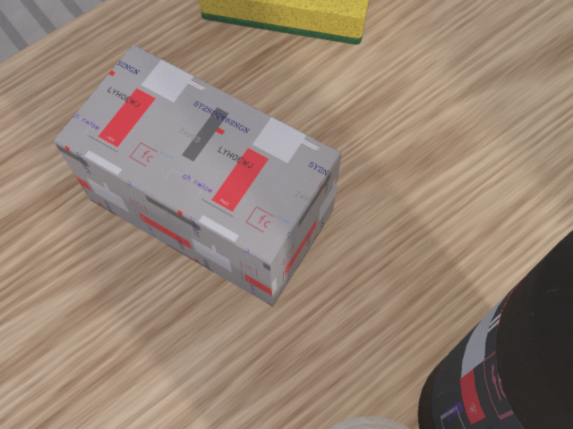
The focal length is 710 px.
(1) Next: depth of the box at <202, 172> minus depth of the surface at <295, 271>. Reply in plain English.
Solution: About -5.5 centimeters.
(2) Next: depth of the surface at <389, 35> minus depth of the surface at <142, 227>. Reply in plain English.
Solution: About 6.1 centimeters.
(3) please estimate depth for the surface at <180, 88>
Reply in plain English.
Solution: Approximately 35.9 centimeters.
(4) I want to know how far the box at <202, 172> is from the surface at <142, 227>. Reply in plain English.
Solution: Around 7.7 centimeters, point to point.
